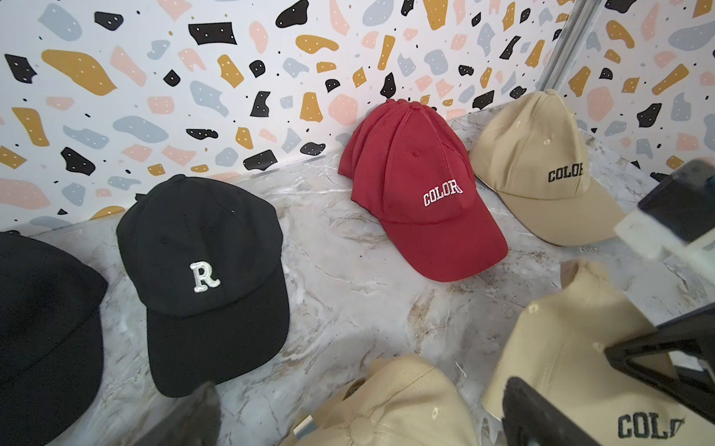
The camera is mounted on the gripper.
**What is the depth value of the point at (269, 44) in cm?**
The point at (269, 44) sits about 40.3 centimeters away.

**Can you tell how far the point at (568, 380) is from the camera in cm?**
Approximately 21.4 centimeters.

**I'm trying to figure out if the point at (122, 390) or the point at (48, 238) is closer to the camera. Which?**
the point at (122, 390)

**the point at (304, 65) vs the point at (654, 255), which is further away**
The point at (304, 65), I'd say.

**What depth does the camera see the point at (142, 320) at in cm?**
Estimated at 34.7 centimeters.

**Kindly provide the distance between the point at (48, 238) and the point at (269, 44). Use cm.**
They're about 42.7 centimeters apart.

